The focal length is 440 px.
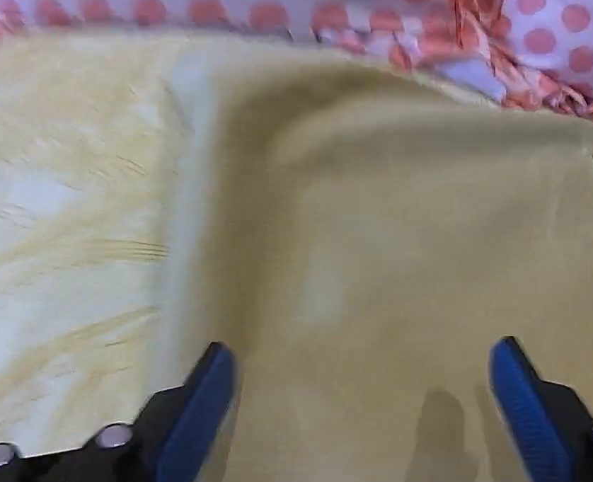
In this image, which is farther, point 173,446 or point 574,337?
point 574,337

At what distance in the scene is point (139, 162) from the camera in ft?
0.655

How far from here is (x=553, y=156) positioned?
221 mm

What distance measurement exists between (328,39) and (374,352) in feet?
0.787

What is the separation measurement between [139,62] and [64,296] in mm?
170

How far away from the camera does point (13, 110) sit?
8.31 inches

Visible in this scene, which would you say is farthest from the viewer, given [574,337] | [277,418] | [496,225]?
[496,225]

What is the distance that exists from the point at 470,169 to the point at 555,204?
5.5cm

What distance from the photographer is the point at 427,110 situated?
20.2 centimetres

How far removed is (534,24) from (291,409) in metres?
0.375

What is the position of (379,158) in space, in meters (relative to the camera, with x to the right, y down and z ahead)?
(0.036, -0.036, 0.189)

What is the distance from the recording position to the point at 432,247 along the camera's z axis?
0.566ft

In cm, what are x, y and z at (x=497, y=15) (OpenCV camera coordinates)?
(18.0, -21.2, 33.6)

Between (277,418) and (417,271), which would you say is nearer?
(277,418)

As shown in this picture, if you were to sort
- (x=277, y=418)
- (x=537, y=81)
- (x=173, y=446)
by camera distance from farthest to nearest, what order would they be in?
(x=537, y=81), (x=277, y=418), (x=173, y=446)

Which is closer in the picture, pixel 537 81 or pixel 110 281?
pixel 110 281

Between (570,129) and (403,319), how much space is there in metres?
0.187

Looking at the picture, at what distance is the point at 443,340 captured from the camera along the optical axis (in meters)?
0.150

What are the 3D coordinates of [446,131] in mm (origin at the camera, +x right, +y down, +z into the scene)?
(73, -54, 200)

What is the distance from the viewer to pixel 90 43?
0.263 meters

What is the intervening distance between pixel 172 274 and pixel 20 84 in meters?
0.190

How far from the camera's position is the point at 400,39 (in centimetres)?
29.7

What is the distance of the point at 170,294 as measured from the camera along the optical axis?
0.481ft
